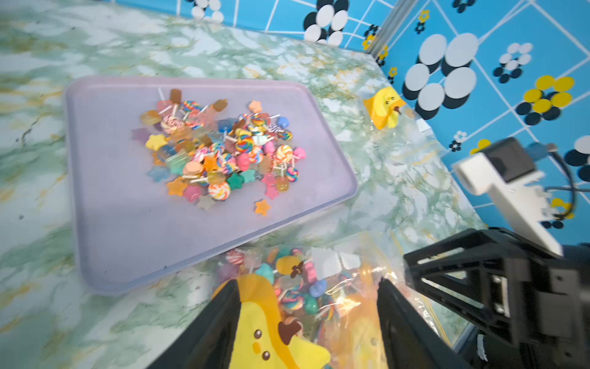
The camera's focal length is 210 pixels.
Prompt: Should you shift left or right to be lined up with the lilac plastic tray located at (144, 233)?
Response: Left, that's it.

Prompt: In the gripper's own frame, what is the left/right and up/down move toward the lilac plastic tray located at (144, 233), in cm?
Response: It's 18.3 cm left and 7.5 cm down in the gripper's frame.

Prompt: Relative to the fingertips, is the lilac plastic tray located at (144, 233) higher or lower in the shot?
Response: The lilac plastic tray located at (144, 233) is higher in the shot.

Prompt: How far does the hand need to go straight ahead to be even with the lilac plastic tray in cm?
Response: Estimated 11.9 cm.

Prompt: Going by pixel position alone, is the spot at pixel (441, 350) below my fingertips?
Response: Yes.

